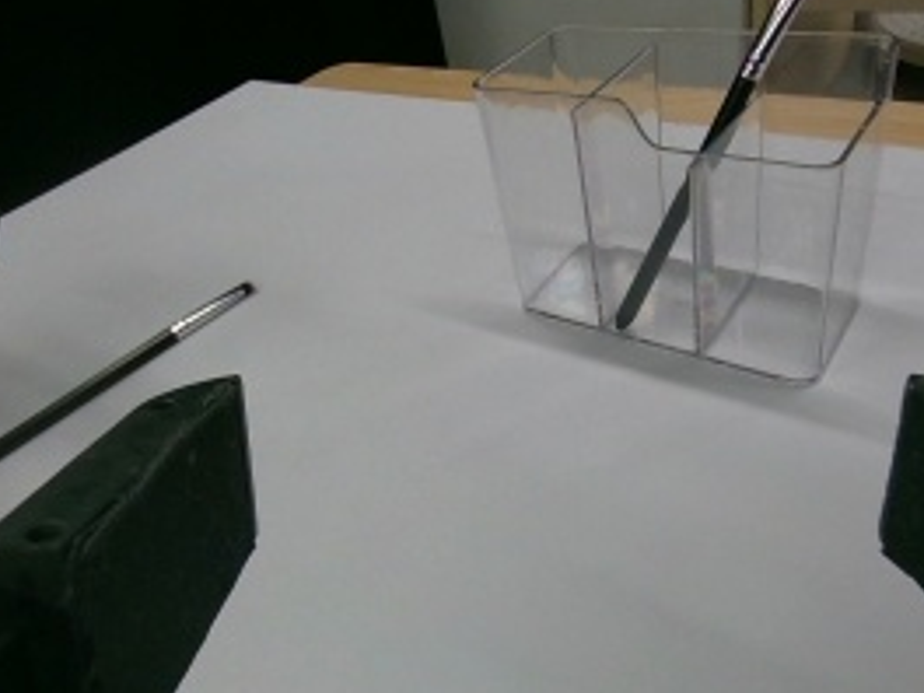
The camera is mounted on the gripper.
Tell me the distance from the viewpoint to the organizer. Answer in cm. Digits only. 23.8
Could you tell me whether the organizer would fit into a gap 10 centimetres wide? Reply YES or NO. NO
